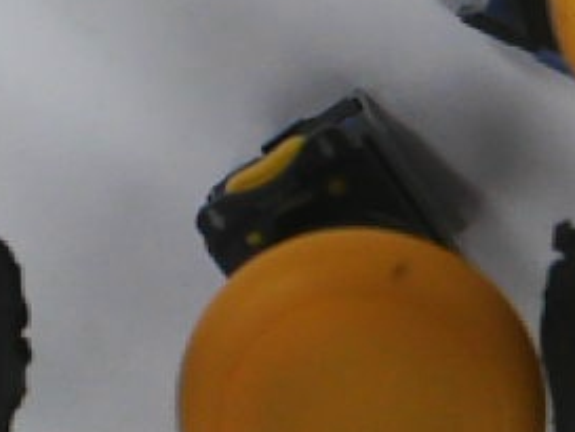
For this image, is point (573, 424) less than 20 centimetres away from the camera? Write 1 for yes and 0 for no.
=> 1
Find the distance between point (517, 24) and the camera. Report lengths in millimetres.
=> 147 millimetres from the camera.
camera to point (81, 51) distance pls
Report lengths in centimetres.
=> Roughly 17.6 centimetres.
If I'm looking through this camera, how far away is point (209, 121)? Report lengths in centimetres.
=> Point (209, 121) sits about 17.8 centimetres away.
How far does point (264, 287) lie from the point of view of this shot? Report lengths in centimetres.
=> Close to 10.9 centimetres.
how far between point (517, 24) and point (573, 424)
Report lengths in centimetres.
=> Looks like 5.9 centimetres.
